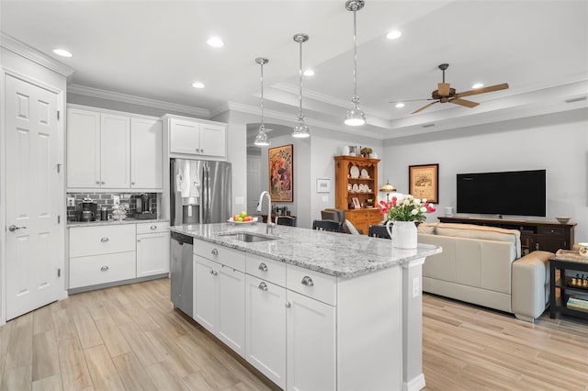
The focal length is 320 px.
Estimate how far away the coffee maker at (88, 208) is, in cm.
439.8
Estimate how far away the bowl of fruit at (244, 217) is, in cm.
369.0
